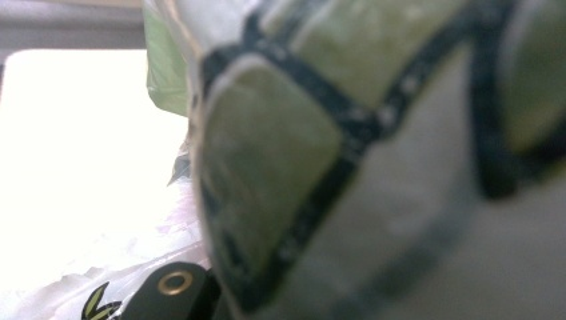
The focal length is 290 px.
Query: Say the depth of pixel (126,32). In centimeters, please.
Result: 150.7 centimeters
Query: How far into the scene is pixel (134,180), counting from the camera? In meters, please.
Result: 0.231 meters
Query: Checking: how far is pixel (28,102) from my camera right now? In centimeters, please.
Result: 25.8 centimeters
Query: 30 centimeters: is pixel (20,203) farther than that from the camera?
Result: no
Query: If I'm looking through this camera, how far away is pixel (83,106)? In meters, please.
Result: 0.271 meters
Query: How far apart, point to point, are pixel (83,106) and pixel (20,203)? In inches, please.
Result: 4.3 inches
